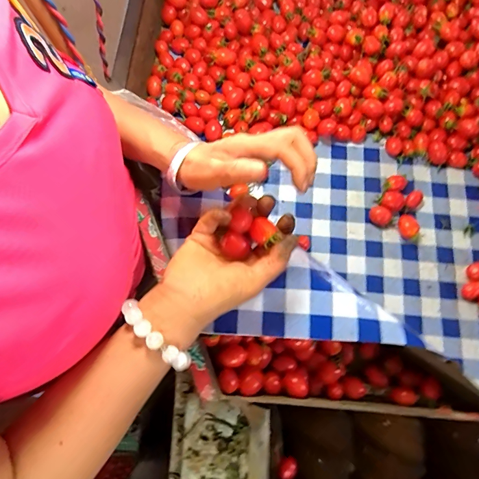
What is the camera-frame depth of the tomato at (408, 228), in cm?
50.2
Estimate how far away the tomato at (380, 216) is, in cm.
50.8
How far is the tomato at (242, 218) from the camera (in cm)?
33.8
